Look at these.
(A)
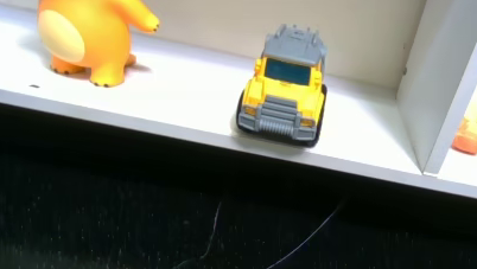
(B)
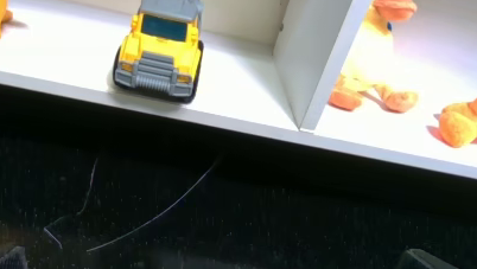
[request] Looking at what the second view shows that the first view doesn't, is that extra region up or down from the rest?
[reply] down
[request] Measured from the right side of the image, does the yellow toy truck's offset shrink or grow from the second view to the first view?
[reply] shrink
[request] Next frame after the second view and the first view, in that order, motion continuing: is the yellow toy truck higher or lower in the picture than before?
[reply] lower
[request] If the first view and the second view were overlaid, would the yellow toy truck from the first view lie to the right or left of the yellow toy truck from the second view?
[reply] right
